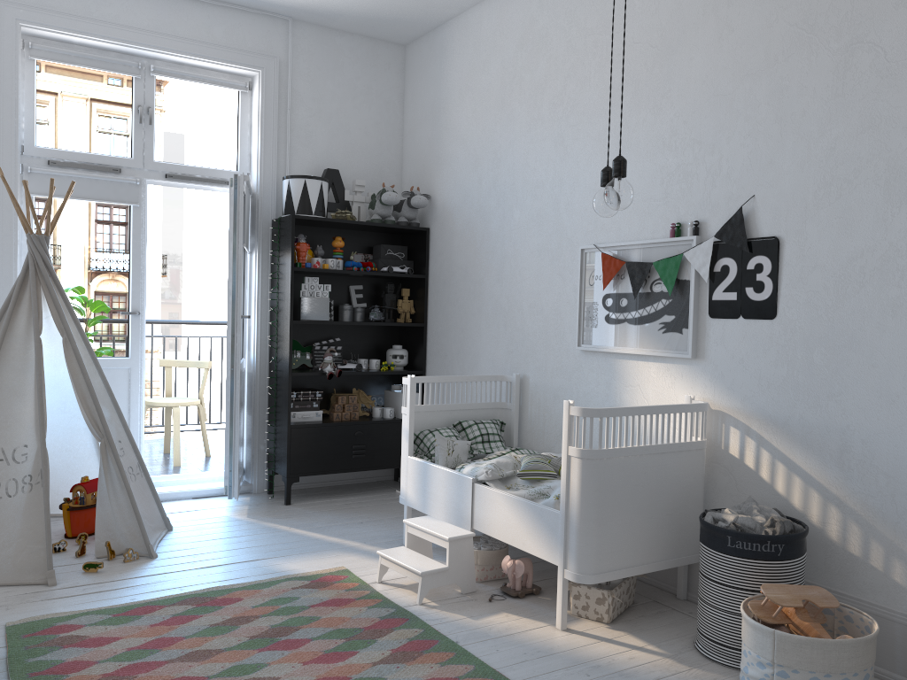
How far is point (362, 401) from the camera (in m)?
4.925
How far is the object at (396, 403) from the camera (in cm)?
508.4
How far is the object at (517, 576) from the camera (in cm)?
318.5
